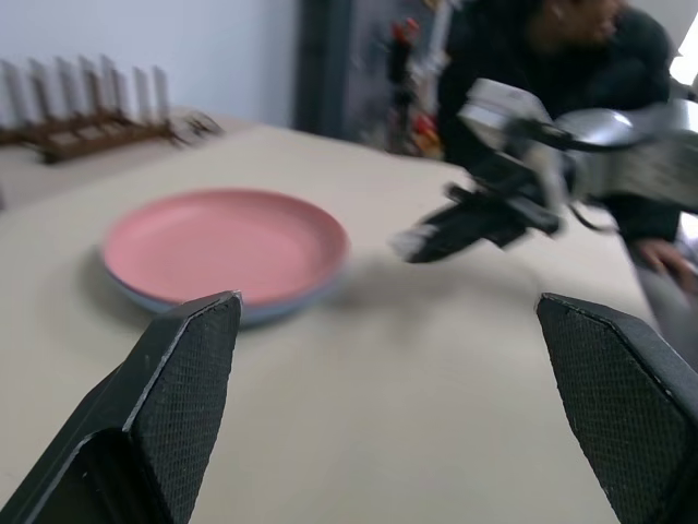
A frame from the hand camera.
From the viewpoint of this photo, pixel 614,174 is 12.6 inches away.
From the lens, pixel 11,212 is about 15.6 inches away.
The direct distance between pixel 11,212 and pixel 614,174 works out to 20.7 inches.
